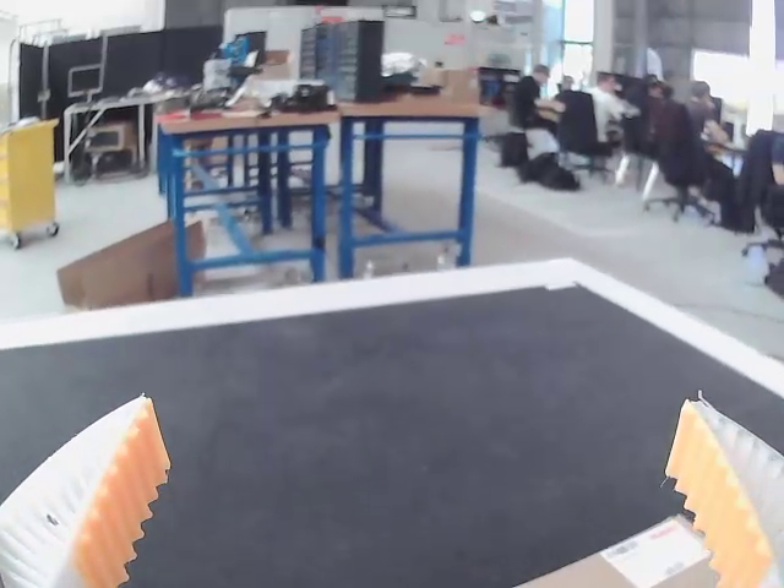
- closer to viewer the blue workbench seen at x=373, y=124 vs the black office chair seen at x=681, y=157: the blue workbench
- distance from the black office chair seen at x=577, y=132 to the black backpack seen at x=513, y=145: 29.4 inches
